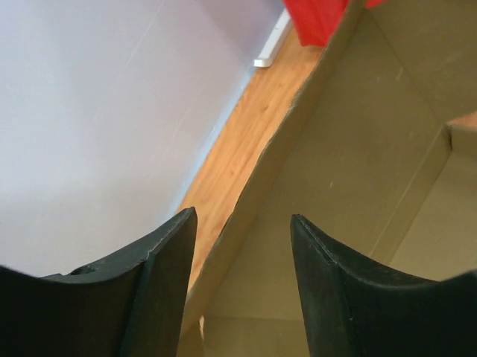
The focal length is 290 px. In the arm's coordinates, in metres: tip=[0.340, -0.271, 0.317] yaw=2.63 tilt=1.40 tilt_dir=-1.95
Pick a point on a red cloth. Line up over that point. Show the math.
Red cloth: pixel (315, 18)
Spot straight below the gripper: (387, 285)
Error right in the picture ~ -0.006 m
Error up in the picture ~ 0.406 m
Picture right, in the arm's axes = (cos(yaw), sin(yaw)) = (cos(2.63), sin(2.63)) = (-0.872, 0.490)
Picture up, in the arm's axes = (-sin(yaw), cos(yaw)) = (-0.490, -0.872)
Move = error right * picture right + error up * picture up = -0.006 * (-0.872, 0.490) + 0.406 * (-0.490, -0.872) = (-0.194, -0.357) m
New position = tip + move = (0.340, -0.271) + (-0.194, -0.357) = (0.146, -0.628) m
Length of the move = sqrt((-0.194)**2 + (-0.357)**2) = 0.406 m
Lined up already (within 0.02 m)? 0.406 >= 0.02, so no
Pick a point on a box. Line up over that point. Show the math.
Box: pixel (370, 155)
Spot straight below the gripper: (387, 285)
Error right in the picture ~ 0.040 m, ignoring height (the point only appears left of the landing spot because of the viewpoint)
Error up in the picture ~ 0.092 m
Picture right, in the arm's axes = (cos(yaw), sin(yaw)) = (cos(2.63), sin(2.63)) = (-0.872, 0.490)
Picture up, in the arm's axes = (-sin(yaw), cos(yaw)) = (-0.490, -0.872)
Move = error right * picture right + error up * picture up = 0.040 * (-0.872, 0.490) + 0.092 * (-0.490, -0.872) = (-0.080, -0.061) m
New position = tip + move = (0.340, -0.271) + (-0.080, -0.061) = (0.260, -0.332) m
Length of the move = sqrt((-0.080)**2 + (-0.061)**2) = 0.101 m
Lined up already (within 0.02 m)? 0.101 >= 0.02, so no
